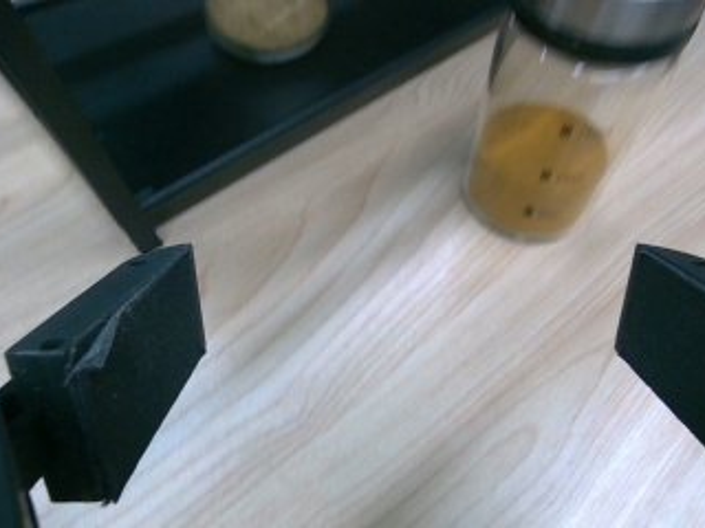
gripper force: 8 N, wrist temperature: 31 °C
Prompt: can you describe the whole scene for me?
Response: a light wood-grain surface fills most of the view, with dark gripper fingers poking in from the left and right. near the top right there's a clear container with a metallic lid and some orange-brown stuff inside. at the top left is a black rack or tray with another container of tan contents in it.

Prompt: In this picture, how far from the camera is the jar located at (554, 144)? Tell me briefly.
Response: About 0.15 m from the camera.

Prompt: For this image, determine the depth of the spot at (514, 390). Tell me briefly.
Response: Somewhere near 0.16 m.

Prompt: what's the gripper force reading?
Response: the gripper force is 8 N.

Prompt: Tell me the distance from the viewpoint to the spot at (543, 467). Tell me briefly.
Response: 0.15 m or so.

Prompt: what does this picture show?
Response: it's a slightly blurry view past two black gripper fingers of a pale wooden surface, with a clear container of orange-brown contents and a black rack or tray holding another container.

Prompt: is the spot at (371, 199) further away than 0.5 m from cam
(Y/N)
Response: N.

